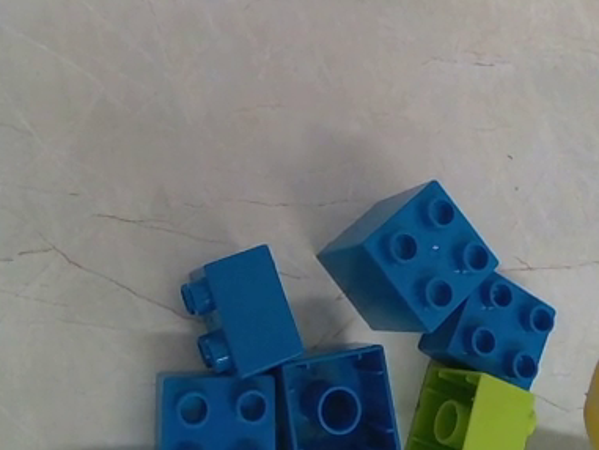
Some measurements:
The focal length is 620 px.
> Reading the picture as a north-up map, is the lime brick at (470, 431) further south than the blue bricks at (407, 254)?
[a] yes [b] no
a
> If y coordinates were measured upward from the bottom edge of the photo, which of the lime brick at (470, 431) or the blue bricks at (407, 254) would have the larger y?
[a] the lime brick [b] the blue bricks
b
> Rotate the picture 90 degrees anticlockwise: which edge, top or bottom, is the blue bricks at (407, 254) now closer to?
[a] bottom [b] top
b
